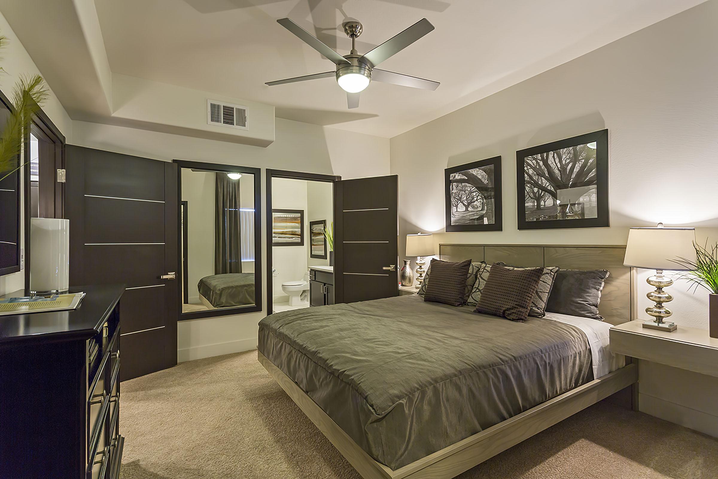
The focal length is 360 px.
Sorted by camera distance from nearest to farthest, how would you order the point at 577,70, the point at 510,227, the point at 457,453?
1. the point at 457,453
2. the point at 577,70
3. the point at 510,227

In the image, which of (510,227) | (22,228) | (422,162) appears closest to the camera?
(22,228)

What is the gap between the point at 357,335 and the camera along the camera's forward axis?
2.32 meters

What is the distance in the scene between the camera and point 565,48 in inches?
114

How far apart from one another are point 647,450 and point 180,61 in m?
4.31

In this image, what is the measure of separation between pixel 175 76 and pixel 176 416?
2871 millimetres

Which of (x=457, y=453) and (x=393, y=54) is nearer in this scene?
(x=457, y=453)

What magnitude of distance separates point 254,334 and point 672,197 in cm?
411

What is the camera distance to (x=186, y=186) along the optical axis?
389 cm

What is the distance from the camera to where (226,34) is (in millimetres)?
2623

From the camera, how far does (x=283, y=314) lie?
2.93 m

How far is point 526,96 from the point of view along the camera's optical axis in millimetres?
3453

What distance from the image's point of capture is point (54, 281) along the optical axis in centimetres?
170

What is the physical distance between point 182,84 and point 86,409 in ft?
10.7

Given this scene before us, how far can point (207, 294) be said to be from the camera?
4.02 m

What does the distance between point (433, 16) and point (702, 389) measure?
3039 millimetres

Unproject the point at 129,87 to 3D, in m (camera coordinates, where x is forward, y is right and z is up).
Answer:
(3.28, -2.08, 1.37)

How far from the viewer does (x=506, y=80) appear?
3.48 metres

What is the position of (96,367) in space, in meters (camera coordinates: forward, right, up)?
(1.26, -0.91, -0.45)

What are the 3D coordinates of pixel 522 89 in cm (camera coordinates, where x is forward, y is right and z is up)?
(349, 158, 145)

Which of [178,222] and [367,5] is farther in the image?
[178,222]

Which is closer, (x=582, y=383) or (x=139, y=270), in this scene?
(x=582, y=383)

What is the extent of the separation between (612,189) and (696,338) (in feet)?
3.99
